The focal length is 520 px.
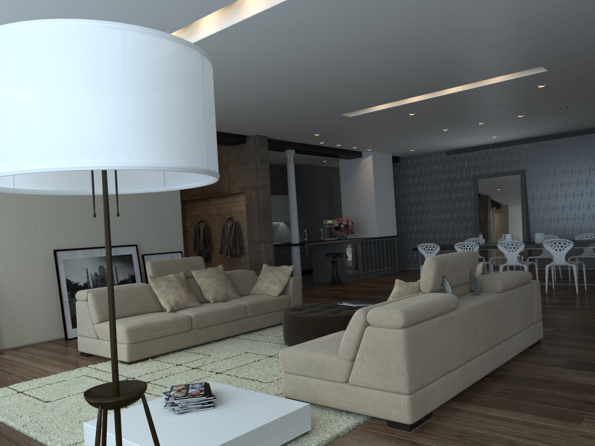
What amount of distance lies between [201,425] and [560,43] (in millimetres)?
5188

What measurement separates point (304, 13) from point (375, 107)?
13.0ft

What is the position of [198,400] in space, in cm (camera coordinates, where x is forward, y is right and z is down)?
(296, -57, 102)

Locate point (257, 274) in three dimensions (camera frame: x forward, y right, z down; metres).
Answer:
(9.53, -0.74, 0.95)

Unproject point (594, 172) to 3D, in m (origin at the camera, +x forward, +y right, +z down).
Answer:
(10.91, 6.28, -1.06)

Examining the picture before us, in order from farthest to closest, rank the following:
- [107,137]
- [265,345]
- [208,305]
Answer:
[208,305], [265,345], [107,137]

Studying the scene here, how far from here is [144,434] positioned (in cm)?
264

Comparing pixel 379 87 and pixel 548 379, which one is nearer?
pixel 548 379

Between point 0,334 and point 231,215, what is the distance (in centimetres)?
484

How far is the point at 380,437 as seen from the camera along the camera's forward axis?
2.88m

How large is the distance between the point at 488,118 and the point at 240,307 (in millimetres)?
5980

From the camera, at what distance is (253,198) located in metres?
9.54

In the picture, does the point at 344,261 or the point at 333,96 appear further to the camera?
the point at 344,261

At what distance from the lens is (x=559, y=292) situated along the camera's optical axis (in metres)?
7.89

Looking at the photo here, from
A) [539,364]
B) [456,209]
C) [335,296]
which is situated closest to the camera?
[539,364]

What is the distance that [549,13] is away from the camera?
4.62m

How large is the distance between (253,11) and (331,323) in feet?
9.40

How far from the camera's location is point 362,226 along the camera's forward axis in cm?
1260

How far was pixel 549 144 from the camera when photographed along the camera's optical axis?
451 inches

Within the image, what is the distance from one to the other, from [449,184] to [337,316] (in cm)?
901

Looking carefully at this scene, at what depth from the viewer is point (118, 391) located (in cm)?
157

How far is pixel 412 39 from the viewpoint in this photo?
5.07 m
